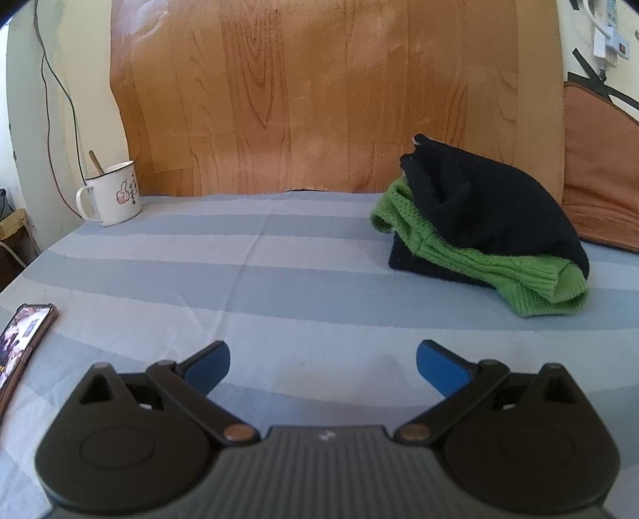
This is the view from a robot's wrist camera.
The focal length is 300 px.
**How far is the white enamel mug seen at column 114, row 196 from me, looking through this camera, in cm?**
36.4 cm

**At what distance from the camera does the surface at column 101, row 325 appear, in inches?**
7.7 in

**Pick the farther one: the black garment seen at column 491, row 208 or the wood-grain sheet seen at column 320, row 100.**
the wood-grain sheet

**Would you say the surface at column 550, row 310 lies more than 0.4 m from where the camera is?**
nope

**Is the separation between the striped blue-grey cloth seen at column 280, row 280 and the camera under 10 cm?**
nope

